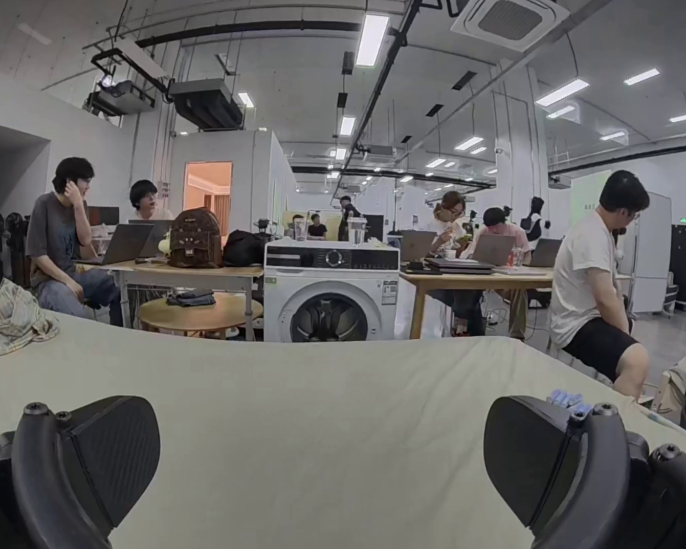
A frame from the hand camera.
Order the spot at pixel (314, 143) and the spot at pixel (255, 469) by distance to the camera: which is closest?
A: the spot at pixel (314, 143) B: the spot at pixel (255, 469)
B

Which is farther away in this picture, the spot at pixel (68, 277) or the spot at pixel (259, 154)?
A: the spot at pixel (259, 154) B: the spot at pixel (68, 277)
A

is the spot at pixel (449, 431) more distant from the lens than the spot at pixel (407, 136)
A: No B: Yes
A

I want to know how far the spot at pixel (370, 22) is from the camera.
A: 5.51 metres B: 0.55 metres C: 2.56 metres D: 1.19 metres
C

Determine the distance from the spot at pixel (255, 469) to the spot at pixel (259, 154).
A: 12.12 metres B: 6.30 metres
B

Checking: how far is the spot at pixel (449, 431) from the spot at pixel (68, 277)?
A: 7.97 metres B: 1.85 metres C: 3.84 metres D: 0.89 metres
B

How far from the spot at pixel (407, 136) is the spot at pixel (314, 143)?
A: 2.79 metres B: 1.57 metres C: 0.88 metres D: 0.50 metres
A

